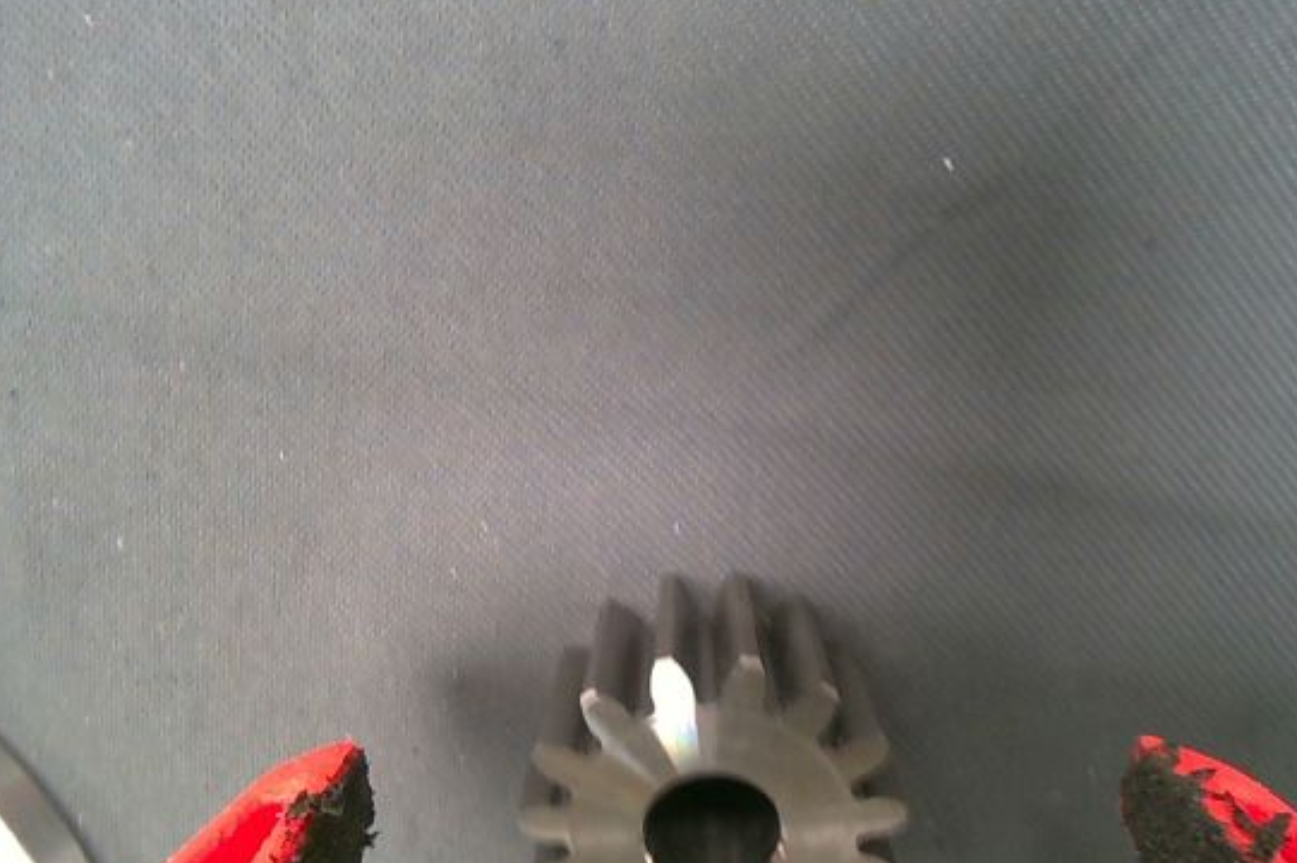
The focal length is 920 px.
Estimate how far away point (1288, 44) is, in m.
0.10
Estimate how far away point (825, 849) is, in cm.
10.5
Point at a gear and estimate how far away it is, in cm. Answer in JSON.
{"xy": [703, 809], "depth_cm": 11.3}
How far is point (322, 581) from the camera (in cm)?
11.9
